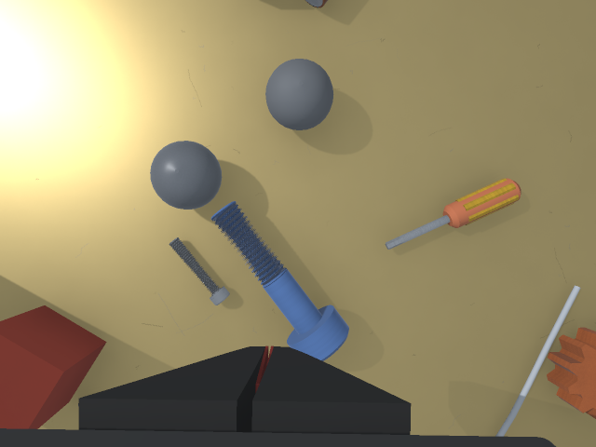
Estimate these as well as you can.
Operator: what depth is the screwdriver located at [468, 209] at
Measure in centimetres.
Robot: roughly 23.9 cm
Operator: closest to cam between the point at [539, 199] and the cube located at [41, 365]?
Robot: the cube located at [41, 365]
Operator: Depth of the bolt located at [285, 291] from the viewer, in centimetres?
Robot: roughly 22.5 cm
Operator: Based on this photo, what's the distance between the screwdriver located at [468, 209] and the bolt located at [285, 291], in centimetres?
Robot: roughly 13.1 cm
